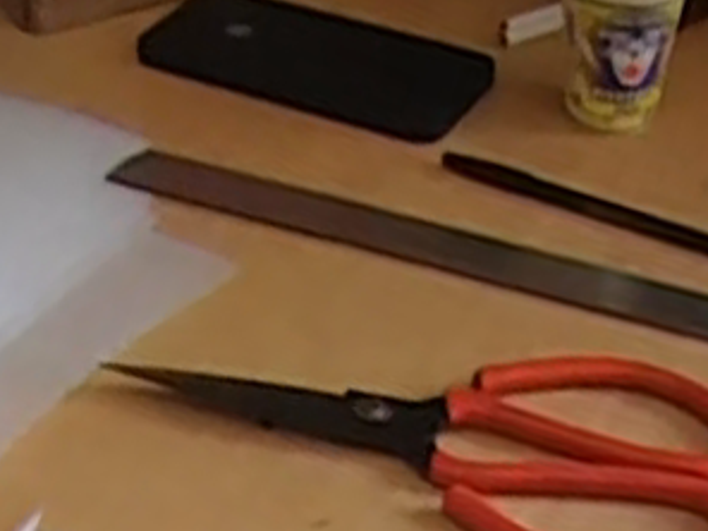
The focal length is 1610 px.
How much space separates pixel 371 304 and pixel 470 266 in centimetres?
4.9

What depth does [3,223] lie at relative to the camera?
639 mm

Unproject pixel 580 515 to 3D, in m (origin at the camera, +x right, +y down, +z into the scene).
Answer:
(0.076, 0.085, 0.549)

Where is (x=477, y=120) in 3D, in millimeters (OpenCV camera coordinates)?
(55, -65, 733)

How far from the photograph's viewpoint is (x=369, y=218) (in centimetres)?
68.2

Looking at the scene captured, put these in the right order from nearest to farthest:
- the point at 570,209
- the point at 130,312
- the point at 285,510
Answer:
the point at 285,510, the point at 130,312, the point at 570,209

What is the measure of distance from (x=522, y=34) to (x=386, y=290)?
0.21 metres

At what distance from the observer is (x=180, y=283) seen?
2.120 ft

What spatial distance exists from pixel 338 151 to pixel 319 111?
4.4cm

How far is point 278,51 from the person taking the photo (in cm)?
78.2

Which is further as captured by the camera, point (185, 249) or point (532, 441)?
point (185, 249)

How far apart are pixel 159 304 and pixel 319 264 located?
7.1 centimetres

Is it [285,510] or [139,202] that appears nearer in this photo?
[285,510]

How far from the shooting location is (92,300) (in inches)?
24.64

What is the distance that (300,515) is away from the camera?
542mm

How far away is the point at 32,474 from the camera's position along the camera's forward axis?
0.55m

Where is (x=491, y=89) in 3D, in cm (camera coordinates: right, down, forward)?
(6.5, -8.3, 76.7)

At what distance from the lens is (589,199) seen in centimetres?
70.2

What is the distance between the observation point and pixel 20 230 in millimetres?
639

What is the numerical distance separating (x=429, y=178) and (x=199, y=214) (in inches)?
4.08

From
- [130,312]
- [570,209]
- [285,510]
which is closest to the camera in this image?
[285,510]

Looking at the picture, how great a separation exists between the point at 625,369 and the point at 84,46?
321 millimetres

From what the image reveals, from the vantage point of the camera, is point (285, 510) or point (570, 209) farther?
point (570, 209)
